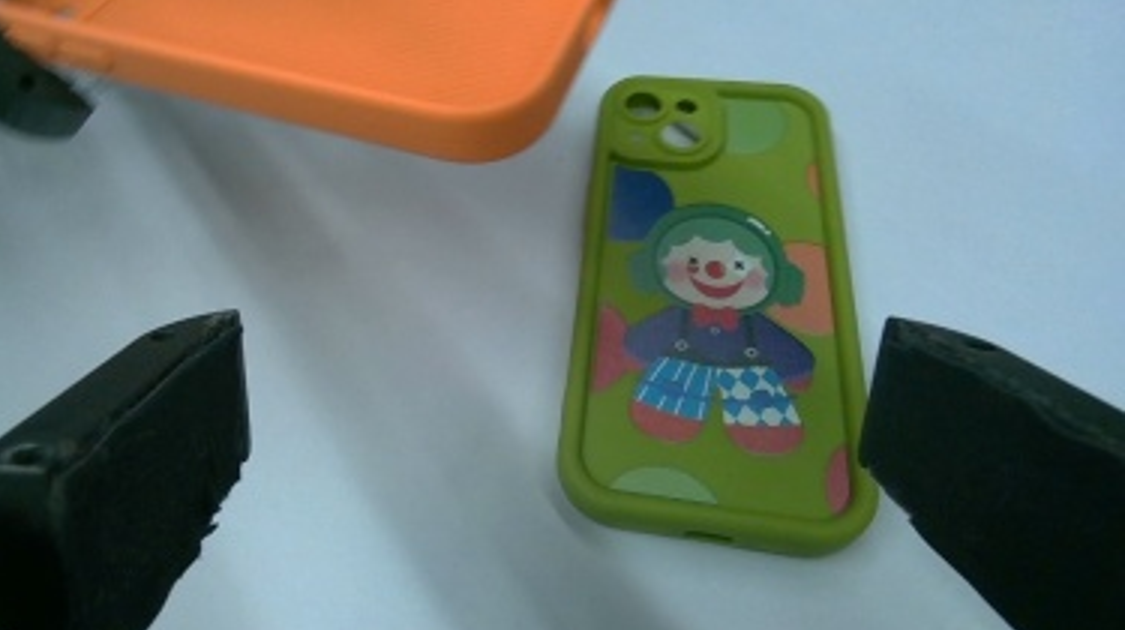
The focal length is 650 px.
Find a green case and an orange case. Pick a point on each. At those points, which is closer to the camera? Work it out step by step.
Green case: pixel (715, 316), depth ≈ 18.0 cm
Orange case: pixel (349, 16), depth ≈ 14.1 cm
Comparison: 14.1 < 18.0
Closer to the camera: orange case
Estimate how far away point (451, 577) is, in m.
0.161
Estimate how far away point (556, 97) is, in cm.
11.4
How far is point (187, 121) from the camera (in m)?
0.259
